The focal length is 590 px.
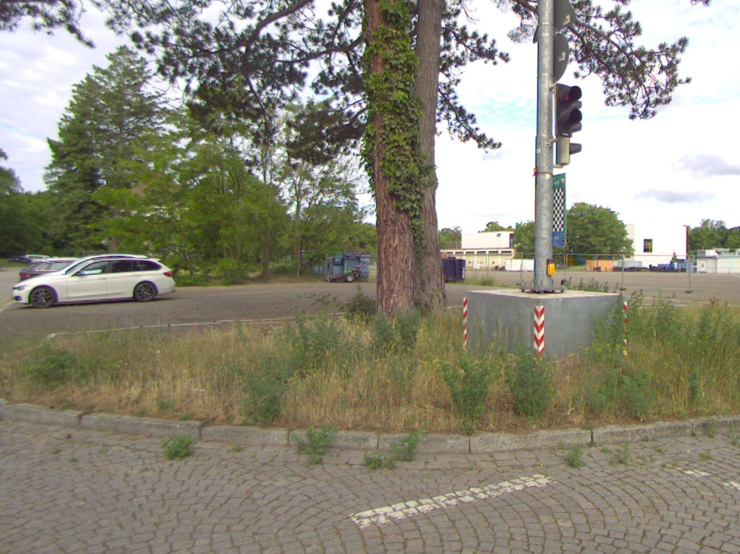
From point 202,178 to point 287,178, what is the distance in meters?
4.43

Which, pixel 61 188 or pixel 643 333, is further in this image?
pixel 61 188

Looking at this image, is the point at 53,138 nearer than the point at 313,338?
No

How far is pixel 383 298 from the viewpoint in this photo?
9587mm

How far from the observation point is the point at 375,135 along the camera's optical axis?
30.8 ft

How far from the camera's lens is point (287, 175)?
36289mm

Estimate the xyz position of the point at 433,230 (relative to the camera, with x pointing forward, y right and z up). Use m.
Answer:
(10.98, 1.20, 0.84)

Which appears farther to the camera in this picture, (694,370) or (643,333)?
(643,333)

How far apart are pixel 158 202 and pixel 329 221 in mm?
8482

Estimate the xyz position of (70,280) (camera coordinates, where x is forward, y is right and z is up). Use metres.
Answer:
(19.57, -9.19, -0.08)

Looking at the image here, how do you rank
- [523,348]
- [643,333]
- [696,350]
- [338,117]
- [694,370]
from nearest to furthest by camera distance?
[523,348] → [694,370] → [696,350] → [643,333] → [338,117]

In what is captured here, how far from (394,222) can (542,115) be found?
318 cm

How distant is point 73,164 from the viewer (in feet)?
275

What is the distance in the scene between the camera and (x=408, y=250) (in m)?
9.63

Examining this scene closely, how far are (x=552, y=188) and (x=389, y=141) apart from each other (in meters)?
3.12

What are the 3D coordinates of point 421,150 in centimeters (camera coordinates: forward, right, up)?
(1107, 97, 230)

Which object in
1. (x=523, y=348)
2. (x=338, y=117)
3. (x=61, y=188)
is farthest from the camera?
(x=61, y=188)

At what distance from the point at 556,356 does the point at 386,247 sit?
3904mm

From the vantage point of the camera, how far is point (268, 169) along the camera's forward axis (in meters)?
31.5

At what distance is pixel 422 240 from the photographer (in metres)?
10.7

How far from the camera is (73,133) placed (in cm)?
8272

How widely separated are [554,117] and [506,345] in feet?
8.86

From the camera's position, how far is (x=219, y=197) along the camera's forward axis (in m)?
31.4
